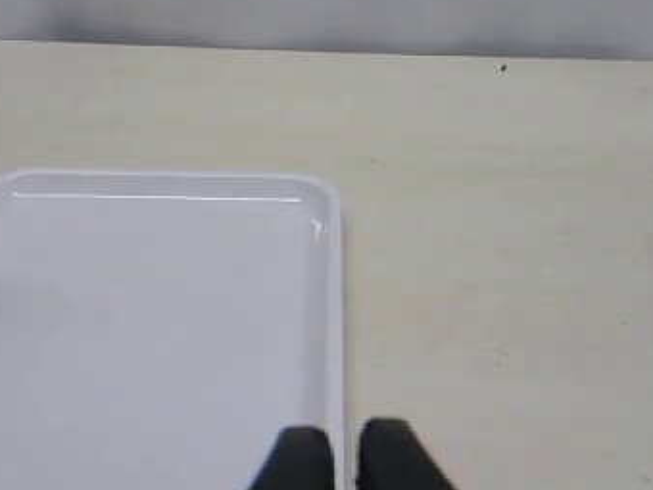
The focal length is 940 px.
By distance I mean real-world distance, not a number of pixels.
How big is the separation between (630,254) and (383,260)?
0.133 m

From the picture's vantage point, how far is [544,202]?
1.816ft

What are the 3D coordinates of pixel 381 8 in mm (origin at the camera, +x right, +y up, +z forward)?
(41, 178, 722)

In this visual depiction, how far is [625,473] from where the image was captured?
0.379 m

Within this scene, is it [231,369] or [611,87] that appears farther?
[611,87]

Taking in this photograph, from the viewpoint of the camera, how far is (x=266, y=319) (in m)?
0.448

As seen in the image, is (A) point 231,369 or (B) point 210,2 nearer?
(A) point 231,369

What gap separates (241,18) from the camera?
28.73 inches

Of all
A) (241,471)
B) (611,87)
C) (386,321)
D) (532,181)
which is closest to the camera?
(241,471)

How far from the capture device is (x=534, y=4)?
0.716m

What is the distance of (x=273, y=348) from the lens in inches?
16.99

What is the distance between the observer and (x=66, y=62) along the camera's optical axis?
0.702 m

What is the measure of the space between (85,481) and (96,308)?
109mm

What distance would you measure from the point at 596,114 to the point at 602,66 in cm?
8.9

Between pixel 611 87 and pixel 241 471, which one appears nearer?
pixel 241 471

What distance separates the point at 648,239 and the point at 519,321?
11.4cm

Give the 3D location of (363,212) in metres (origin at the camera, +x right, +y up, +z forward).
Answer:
(0.021, 0.019, 0.538)

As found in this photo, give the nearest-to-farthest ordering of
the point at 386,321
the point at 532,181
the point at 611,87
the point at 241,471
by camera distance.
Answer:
1. the point at 241,471
2. the point at 386,321
3. the point at 532,181
4. the point at 611,87

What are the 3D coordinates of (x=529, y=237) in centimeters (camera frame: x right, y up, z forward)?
(11.1, 0.4, 52.1)

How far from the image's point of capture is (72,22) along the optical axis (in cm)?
73.7

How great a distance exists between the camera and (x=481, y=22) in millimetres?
724

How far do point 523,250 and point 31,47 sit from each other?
423 mm

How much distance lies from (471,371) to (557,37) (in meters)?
0.387
